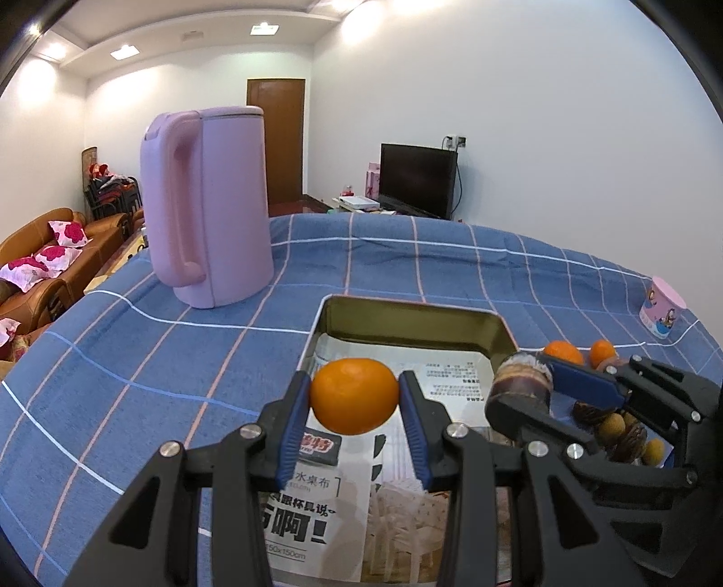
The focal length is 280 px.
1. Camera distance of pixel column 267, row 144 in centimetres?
341.1 cm
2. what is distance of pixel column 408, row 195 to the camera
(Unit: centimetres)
176.6 cm
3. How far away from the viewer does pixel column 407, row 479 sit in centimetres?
13.8 cm
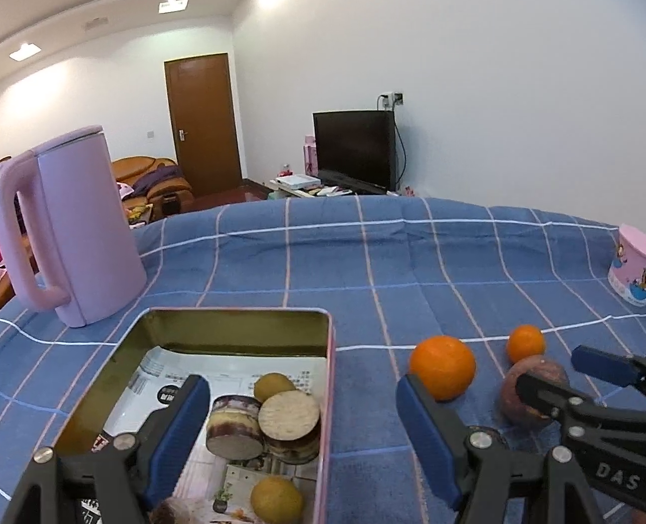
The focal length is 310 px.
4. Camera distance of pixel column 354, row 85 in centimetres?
175.7 cm
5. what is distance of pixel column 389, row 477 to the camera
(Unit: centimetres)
13.5 cm
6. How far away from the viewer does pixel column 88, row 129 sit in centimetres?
23.2 cm
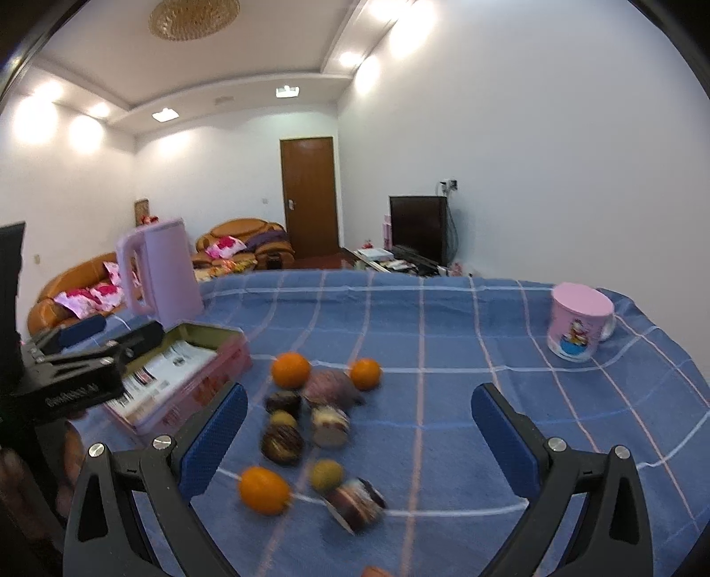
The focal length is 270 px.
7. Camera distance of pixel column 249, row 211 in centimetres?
388.4 cm
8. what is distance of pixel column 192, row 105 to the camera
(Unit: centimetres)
262.3 cm
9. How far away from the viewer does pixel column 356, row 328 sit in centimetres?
42.7 cm
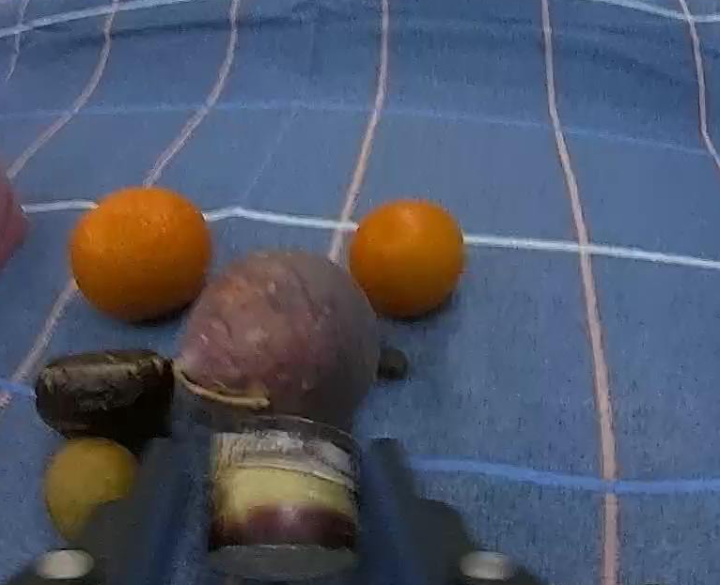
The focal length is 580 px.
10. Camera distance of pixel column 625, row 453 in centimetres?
14.0 cm
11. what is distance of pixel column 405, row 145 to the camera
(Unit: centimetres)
24.8 cm
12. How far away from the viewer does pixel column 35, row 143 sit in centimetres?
27.2 cm
